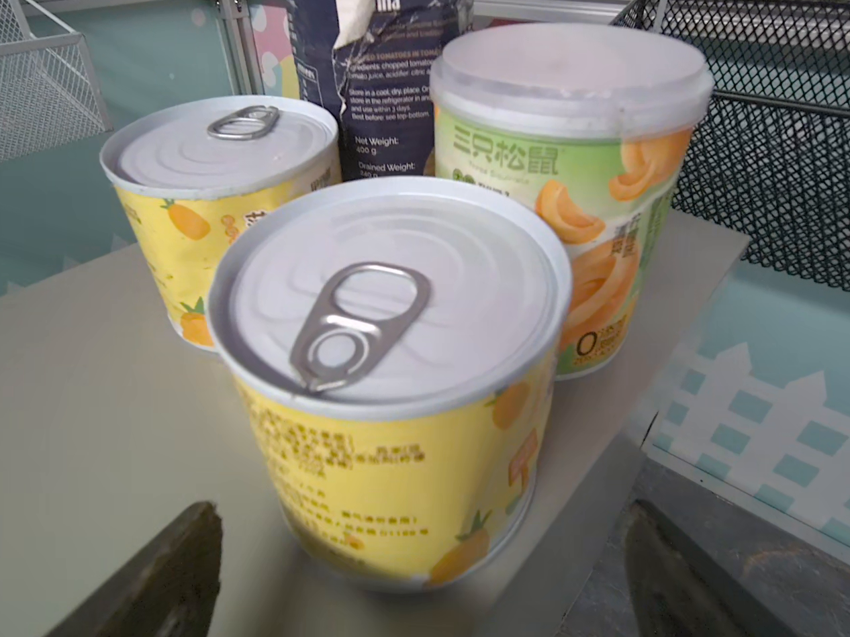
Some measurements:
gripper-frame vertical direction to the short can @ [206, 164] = up
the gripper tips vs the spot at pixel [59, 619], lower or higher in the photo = higher
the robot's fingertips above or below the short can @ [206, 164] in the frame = below
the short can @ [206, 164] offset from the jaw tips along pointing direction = 8 cm
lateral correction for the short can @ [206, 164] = 7 cm to the left
